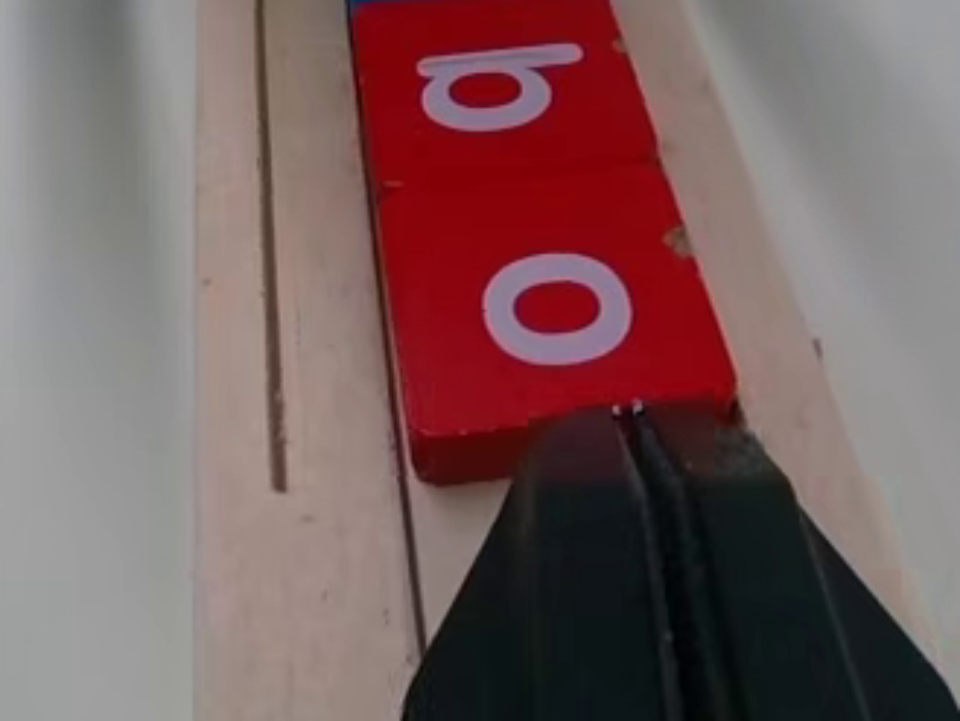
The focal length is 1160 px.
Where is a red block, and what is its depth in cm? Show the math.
Pixel: (544, 299)
Endpoints: (396, 341), (708, 296)
Size in the image = √((708 - 396)² + (341 - 296)²) = 315 px
Physical size ≈ 3.0 cm
Depth = focal length · physical size / size in the image = 1160 · 3.0 / 315 = 11.0 cm
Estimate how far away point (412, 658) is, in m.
0.100
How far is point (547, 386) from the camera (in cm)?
10.2
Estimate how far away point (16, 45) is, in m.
0.162
